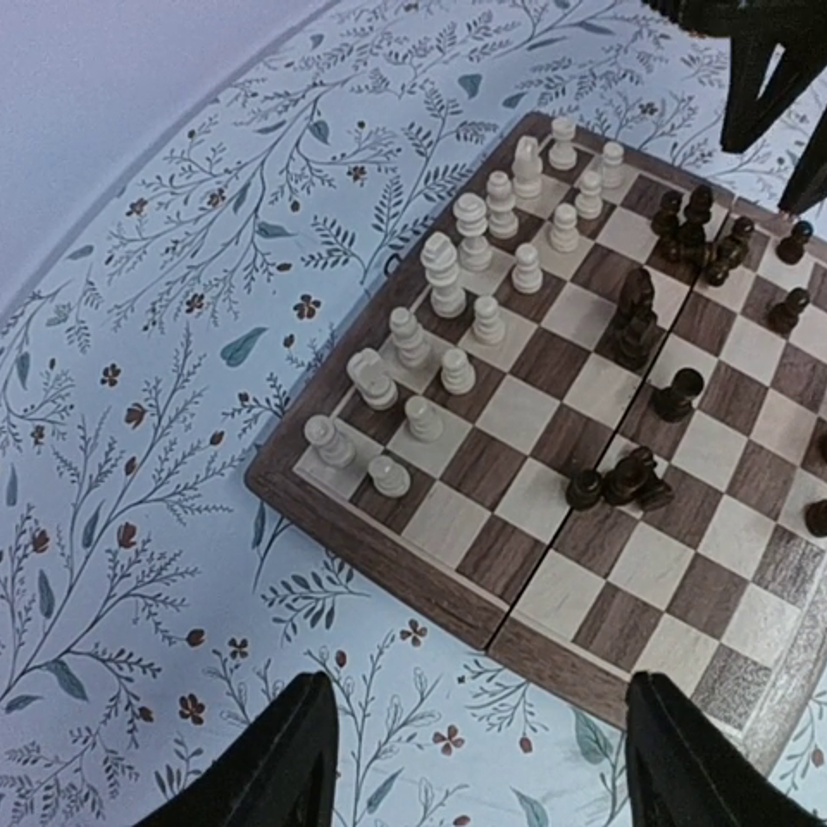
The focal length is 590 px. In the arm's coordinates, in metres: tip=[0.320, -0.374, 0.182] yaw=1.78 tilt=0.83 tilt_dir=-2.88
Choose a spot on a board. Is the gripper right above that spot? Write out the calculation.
Board: at (712, 590)
Spot straight below the gripper: (502, 662)
Gap right in the image ≈ 0.094 m
Gap up in the image ≈ 0.027 m
Image right, in the arm's axes = (cos(yaw), sin(yaw)) = (cos(1.78), sin(1.78)) = (-0.208, 0.978)
Image up, in the arm's axes = (-sin(yaw), cos(yaw)) = (-0.978, -0.208)
Move = gap right · image right + gap up · image up = 0.094 · (-0.208, 0.978) + 0.027 · (-0.978, -0.208) = (-0.046, 0.086) m
Goal = tip + move = (0.320, -0.374) + (-0.046, 0.086) = (0.274, -0.288) m
Length of the move = √((-0.046)² + 0.086²) = 0.098 m
Lined up (within 0.02 m)? 0.098 ≥ 0.02, so no
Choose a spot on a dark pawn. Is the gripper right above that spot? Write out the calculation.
Dark pawn: at (784, 317)
Spot straight below the gripper: (502, 662)
Gap right in the image ≈ 0.148 m
Gap up in the image ≈ 0.157 m
Image right, in the arm's axes = (cos(yaw), sin(yaw)) = (cos(1.78), sin(1.78)) = (-0.208, 0.978)
Image up, in the arm's axes = (-sin(yaw), cos(yaw)) = (-0.978, -0.208)
Move = gap right · image right + gap up · image up = 0.148 · (-0.208, 0.978) + 0.157 · (-0.978, -0.208) = (-0.184, 0.112) m
Goal = tip + move = (0.320, -0.374) + (-0.184, 0.112) = (0.136, -0.262) m
Length of the move = √((-0.184)² + 0.112²) = 0.215 m
Lined up (within 0.02 m)? 0.215 ≥ 0.02, so no
